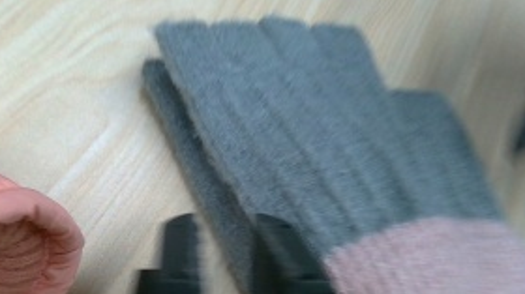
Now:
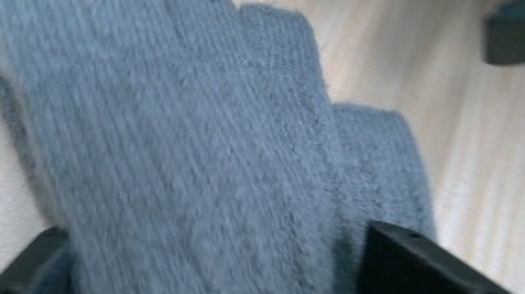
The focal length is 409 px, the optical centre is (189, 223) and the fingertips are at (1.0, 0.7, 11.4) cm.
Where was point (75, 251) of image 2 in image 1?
[246, 198]
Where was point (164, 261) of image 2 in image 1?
[311, 198]
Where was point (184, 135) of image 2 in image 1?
[303, 119]
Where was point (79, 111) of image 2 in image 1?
[229, 108]
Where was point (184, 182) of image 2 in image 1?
[312, 148]
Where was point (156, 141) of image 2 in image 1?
[286, 124]
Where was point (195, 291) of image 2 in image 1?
[335, 213]
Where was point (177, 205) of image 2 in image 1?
[311, 163]
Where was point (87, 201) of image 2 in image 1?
[247, 165]
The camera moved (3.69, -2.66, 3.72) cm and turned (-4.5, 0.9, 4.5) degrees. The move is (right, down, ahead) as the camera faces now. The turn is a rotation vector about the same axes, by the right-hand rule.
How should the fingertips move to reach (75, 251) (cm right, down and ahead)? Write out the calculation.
In image 1: (246, 198)
Lens distortion: small
With the camera's turn undone = (246, 198) rotated by (4.5, -0.9, -4.5) degrees = (237, 161)
Shift in x = 237 − 75 = 162 px
Pixels from centre = 237 − 189 = 48 px
Depth = (focal length × move right − pixels from centre × move ahead) ÷ shift = (409 × 3.69 − 48 × 3.72) ÷ 162 = (1509.21 − 178.56) ÷ 162 = 1330.65 ÷ 162 = 8.2 cm
Right of the camera = (x − centre x) × depth ÷ focal length = (75 − 189) × 8.2 ÷ 409 = -2.3 cm
Down from the camera = (y − centre y) × depth ÷ focal length = (251 − 223) × 8.2 ÷ 409 = 0.6 cm
Offset = (right, down, depth) − fingertips = (-2.3, 0.6, 8.2) − (1.0, 0.7, 11.4) = (-3.3, -0.1, -3.2) cm
If I closed now, would that point be between the fingertips? maybe
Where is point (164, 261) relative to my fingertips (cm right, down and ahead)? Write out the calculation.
In image 1: (311, 198)
Lens distortion: small
With the camera's turn undone = (311, 198) rotated by (4.5, -0.9, -4.5) degrees = (301, 156)
Shift in x = 301 − 164 = 137 px
Pixels from centre = 301 − 189 = 112 px
Depth = (focal length × move right − pixels from centre × move ahead) ÷ shift = (409 × 3.69 − 112 × 3.72) ÷ 137 = (1509.21 − 416.64) ÷ 137 = 1092.57 ÷ 137 = 8.0 cm
Right of the camera = (x − centre x) × depth ÷ focal length = (164 − 189) × 8.0 ÷ 409 = -0.5 cm
Down from the camera = (y − centre y) × depth ÷ focal length = (261 − 223) × 8.0 ÷ 409 = 0.7 cm
Offset = (right, down, depth) − fingertips = (-0.5, 0.7, 8.0) − (1.0, 0.7, 11.4) = (-1.5, 0.0, -3.4) cm
If I closed now, would that point be between the fingertips? maybe
